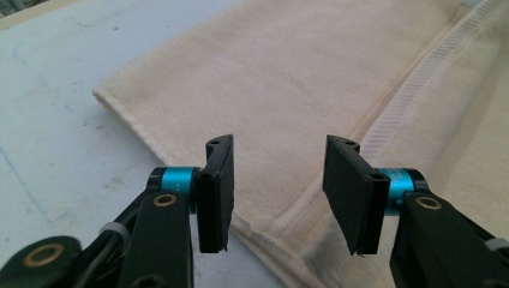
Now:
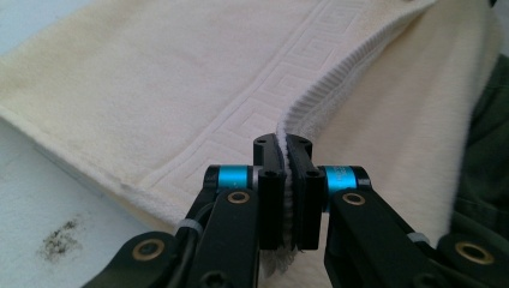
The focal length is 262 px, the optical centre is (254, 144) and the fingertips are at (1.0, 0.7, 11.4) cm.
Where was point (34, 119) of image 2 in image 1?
[158, 136]
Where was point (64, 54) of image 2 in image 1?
[178, 67]
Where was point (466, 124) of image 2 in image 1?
out of view
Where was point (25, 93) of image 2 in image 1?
[149, 105]
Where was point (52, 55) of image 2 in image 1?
[169, 68]
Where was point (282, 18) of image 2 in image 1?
[390, 55]
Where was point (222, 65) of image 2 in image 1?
[331, 97]
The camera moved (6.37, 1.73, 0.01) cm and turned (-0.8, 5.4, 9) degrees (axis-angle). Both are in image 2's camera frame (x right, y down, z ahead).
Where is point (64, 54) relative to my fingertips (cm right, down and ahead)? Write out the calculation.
In image 1: (178, 67)
Lens distortion: small
Corrected for the turn = (178, 67) rotated by (0.8, -5.4, -9) degrees = (138, 76)
Parallax in x = 138 - 64 = 74 px
Pixels from centre = 138 - 254 = -116 px
Depth = (focal length · move right - pixels from centre · move ahead) / parallax = (262 · 6.37 - (-116) · 0.01) / 74 = (1668.94 - (-1.16)) / 74 = 1670.1 / 74 = 22.6 cm
Right of the camera ≈ -16.7 cm
Down from the camera ≈ -7.8 cm
Offset = (right, down, depth) - fingertips = (-16.7, -7.8, 22.6) - (1.0, 0.7, 11.4) = (-17.7, -8.5, 11.2) cm
Between the fingers? no
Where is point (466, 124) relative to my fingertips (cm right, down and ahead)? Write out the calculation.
In image 1: out of view, so can't triangulate
Depth by eye ≈ 18.4 cm
Right of the camera ≈ 15.1 cm
Down from the camera ≈ -1.4 cm
Offset = (right, down, depth) - fingertips = (15.1, -1.4, 18.4) - (1.0, 0.7, 11.4) = (14.1, -2.1, 7.0) cm
Between the fingers? no
